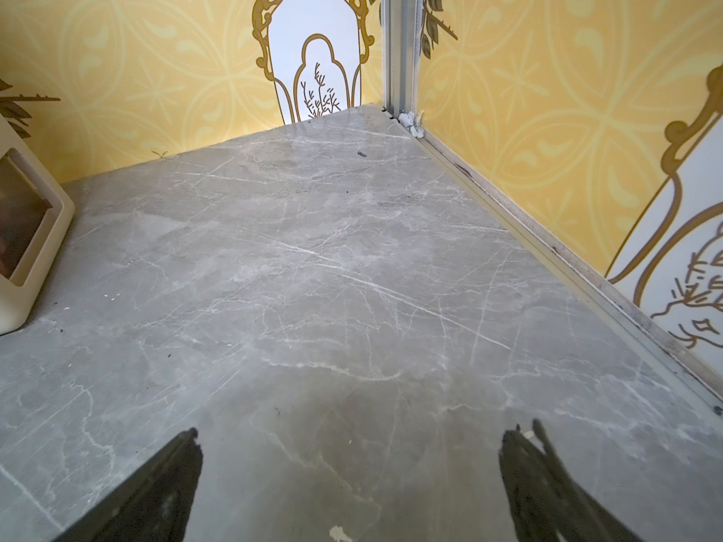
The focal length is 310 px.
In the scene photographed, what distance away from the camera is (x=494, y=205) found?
29.6 cm

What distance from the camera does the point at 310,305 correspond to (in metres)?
0.220

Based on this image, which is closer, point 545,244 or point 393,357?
point 393,357

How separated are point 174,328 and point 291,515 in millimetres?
141

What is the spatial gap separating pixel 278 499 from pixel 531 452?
0.392 ft

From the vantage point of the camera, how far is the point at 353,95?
47.1 centimetres

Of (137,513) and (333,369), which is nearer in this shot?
(137,513)

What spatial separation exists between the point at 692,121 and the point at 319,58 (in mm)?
389

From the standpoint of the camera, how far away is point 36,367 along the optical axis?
0.197 metres

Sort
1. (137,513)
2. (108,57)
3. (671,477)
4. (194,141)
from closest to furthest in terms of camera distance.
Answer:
1. (137,513)
2. (671,477)
3. (108,57)
4. (194,141)

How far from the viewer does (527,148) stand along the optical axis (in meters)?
0.312

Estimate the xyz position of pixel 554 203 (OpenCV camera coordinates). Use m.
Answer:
(0.176, -0.058, 0.297)

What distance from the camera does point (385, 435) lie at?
0.163 meters

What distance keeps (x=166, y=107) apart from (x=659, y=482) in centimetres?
54.9

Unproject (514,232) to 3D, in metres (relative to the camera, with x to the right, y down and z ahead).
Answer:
(0.126, -0.030, 0.267)

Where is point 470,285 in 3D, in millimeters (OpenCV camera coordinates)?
(77, 10, 228)

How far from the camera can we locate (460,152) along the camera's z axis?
391 millimetres

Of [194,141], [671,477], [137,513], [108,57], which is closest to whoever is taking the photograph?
[137,513]

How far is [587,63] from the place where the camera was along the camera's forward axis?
0.813 feet

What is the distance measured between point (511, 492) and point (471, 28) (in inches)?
15.32

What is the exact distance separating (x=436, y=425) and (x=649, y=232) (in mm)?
211

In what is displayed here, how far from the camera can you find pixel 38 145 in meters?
0.368

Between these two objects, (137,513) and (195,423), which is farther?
(195,423)
